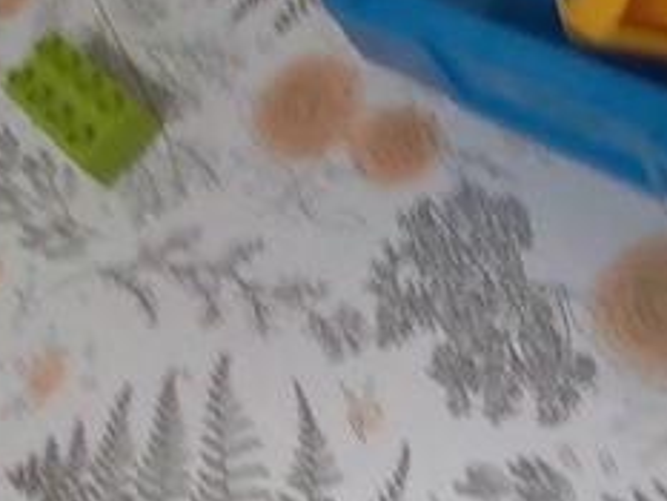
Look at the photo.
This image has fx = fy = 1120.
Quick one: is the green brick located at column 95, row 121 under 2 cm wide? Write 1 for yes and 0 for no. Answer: 0
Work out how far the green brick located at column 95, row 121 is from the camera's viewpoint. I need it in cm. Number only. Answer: 40.6
